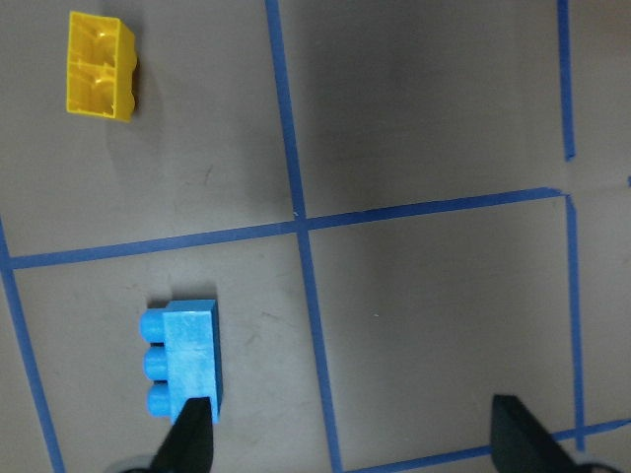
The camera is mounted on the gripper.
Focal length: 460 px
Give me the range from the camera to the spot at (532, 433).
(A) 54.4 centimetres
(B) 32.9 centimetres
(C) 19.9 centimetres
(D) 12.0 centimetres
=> (D)
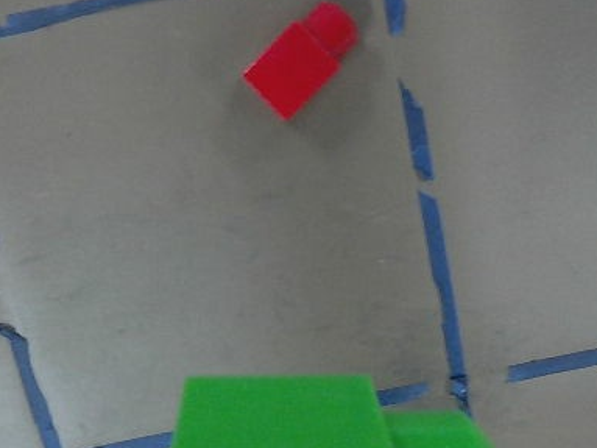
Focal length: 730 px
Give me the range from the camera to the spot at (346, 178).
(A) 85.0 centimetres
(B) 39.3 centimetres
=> (B)
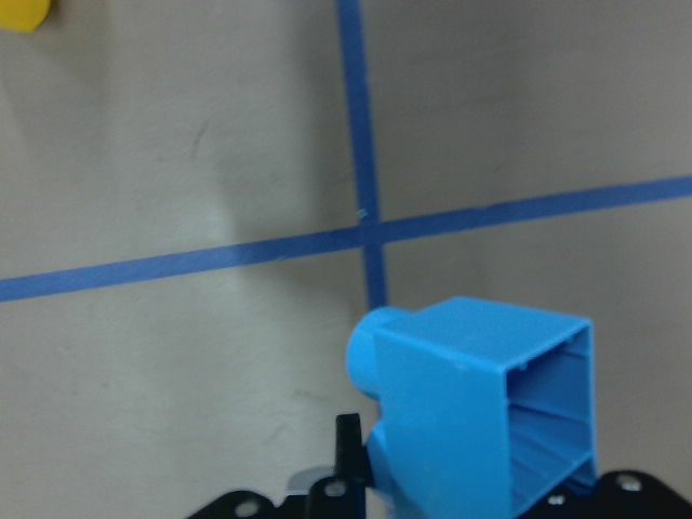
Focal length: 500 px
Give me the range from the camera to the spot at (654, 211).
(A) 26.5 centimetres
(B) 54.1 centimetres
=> (A)
